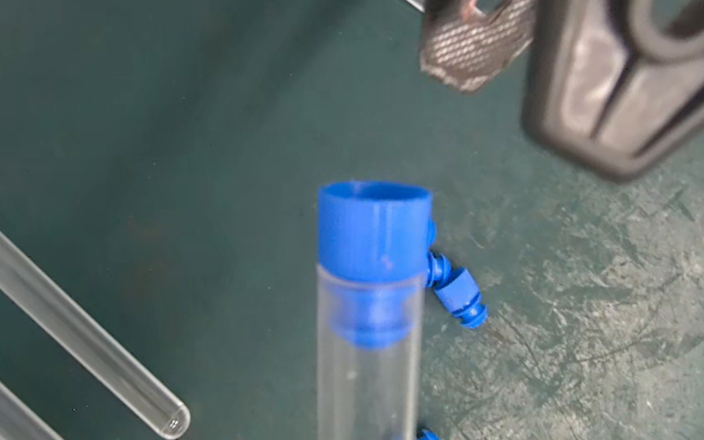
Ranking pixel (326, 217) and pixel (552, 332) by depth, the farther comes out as pixel (552, 332).
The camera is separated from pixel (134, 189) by twenty-three centimetres.
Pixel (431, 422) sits twenty-two centimetres from the camera.
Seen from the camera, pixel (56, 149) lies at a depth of twenty-three centimetres.
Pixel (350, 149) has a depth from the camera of twenty-three centimetres.
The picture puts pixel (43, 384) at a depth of twenty-two centimetres.
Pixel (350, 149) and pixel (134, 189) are nine centimetres apart.
